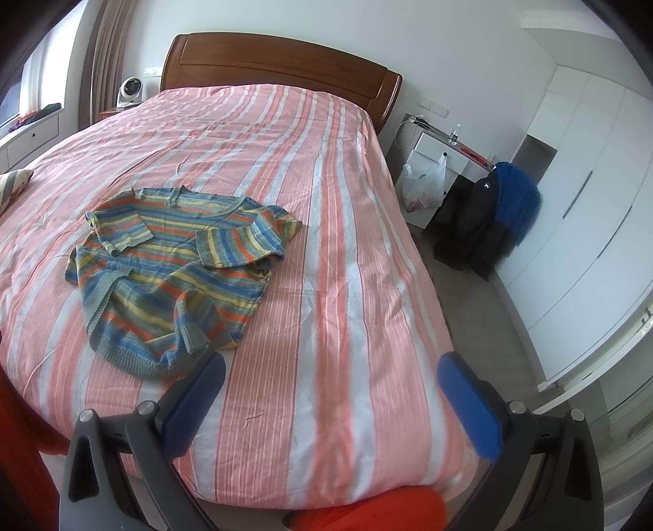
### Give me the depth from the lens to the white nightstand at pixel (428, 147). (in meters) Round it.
Around 1.4 m.

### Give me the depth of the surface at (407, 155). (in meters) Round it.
Around 1.5 m.

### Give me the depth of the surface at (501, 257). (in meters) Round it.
Around 1.9 m.

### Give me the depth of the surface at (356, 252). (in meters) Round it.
Around 0.5 m.

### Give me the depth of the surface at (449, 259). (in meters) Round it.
Around 1.9 m.

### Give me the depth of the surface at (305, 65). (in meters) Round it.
Around 1.3 m.

